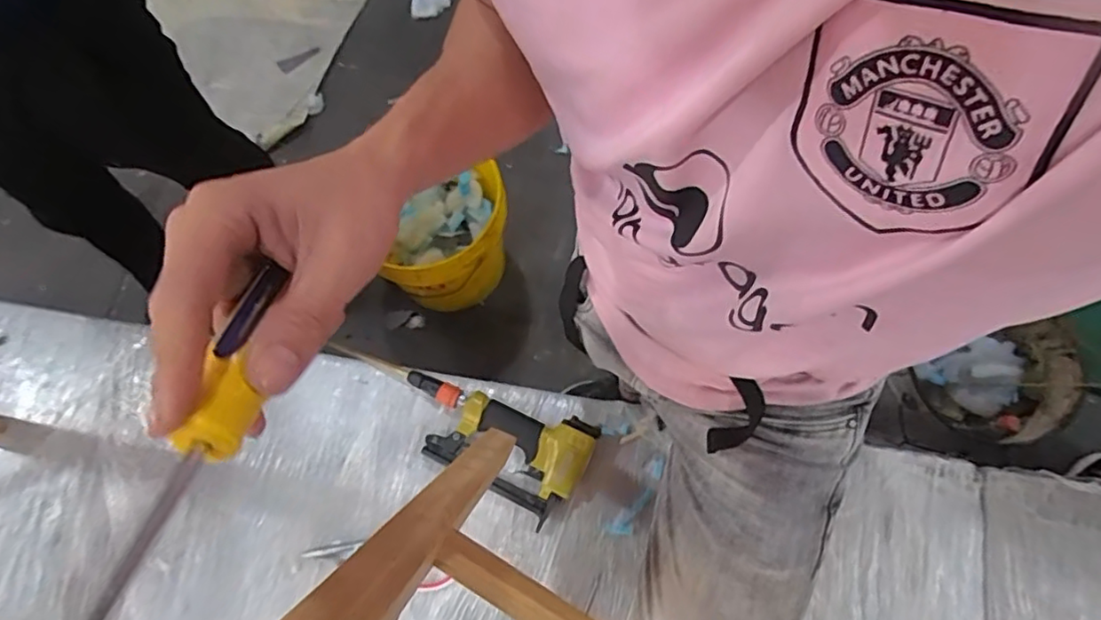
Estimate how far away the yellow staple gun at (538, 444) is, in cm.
79.8
